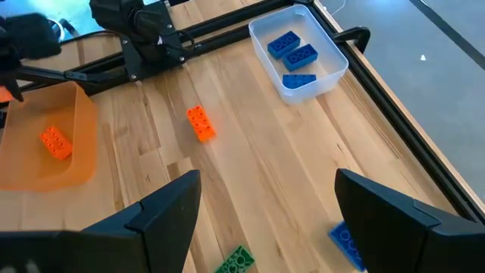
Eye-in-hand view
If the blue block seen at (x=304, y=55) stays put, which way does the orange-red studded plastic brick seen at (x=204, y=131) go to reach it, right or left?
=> right
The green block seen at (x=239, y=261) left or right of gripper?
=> left
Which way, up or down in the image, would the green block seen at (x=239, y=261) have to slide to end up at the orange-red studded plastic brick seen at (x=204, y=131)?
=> up
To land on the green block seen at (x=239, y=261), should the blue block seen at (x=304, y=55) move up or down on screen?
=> down
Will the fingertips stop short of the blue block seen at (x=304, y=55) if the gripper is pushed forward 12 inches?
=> yep
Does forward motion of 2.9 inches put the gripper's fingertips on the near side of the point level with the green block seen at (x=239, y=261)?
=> yep
